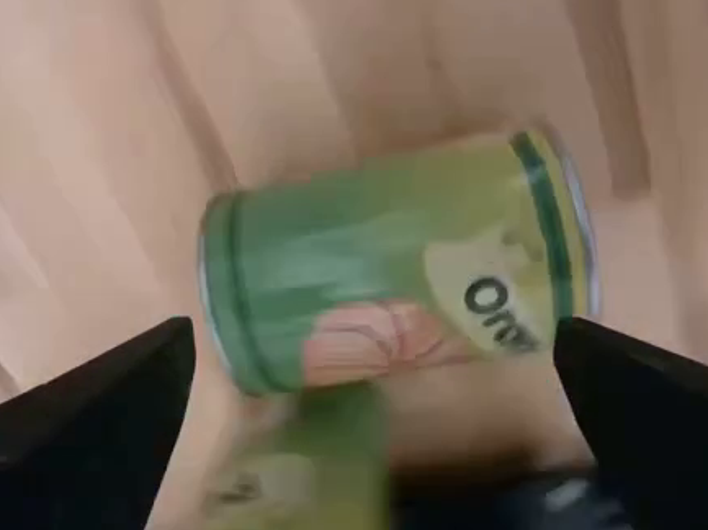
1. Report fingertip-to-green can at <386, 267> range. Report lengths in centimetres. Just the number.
2.8
